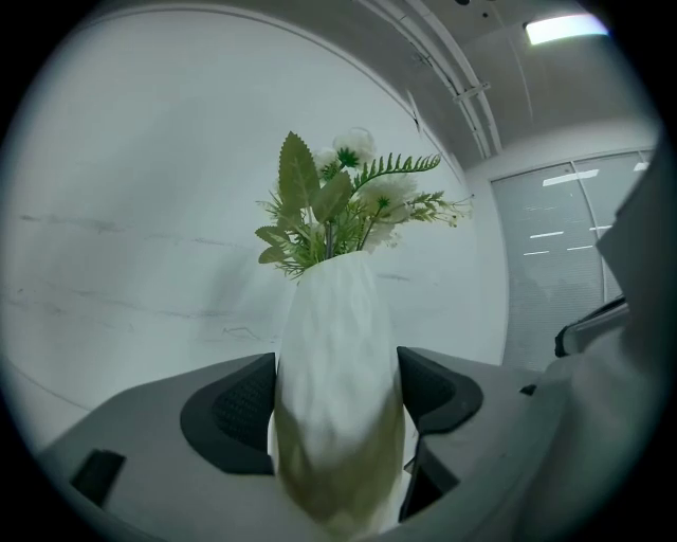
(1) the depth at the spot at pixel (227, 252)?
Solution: 0.225 m.
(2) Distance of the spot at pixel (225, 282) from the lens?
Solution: 0.218 m.
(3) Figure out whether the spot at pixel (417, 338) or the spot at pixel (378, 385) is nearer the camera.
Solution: The spot at pixel (378, 385).
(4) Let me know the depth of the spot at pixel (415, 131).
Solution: 0.846 m.
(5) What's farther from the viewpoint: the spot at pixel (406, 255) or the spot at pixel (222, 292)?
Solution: The spot at pixel (406, 255).
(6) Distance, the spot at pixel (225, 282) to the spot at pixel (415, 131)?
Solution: 1.359 m.
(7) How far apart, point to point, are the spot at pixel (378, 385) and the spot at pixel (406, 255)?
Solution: 0.507 m.
